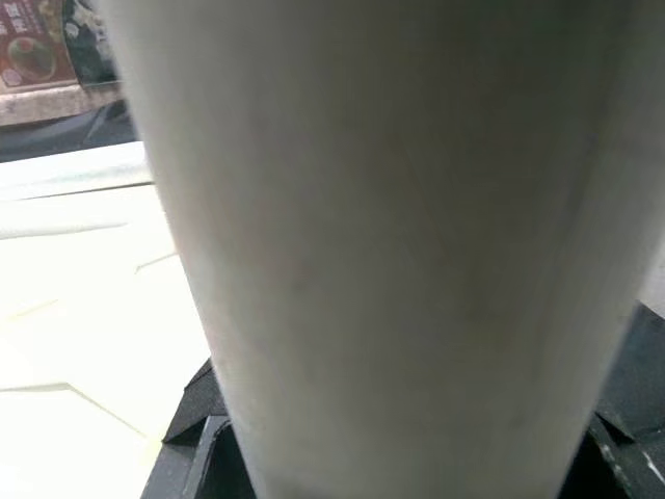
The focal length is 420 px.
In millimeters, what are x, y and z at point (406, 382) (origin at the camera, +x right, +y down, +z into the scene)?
(9, 17, 52)

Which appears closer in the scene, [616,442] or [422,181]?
[422,181]

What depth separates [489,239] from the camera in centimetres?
4.4

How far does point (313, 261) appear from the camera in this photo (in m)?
0.047

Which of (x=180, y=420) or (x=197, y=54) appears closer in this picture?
(x=197, y=54)

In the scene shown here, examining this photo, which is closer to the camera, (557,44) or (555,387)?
(557,44)

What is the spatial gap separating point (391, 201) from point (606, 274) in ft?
0.098

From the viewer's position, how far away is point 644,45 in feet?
0.127

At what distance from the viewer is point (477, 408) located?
5.4cm

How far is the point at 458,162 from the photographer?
0.134 ft

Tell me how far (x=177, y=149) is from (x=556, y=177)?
0.131ft

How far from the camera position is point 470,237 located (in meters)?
0.044

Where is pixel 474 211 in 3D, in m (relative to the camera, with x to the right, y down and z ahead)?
(0.014, -0.003, 0.043)

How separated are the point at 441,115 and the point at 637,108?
20 millimetres

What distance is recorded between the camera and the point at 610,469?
5.9 cm

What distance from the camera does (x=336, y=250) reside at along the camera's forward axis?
1.79 inches

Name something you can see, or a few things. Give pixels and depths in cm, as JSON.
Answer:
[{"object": "leg", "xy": [383, 239], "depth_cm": 4.4}]
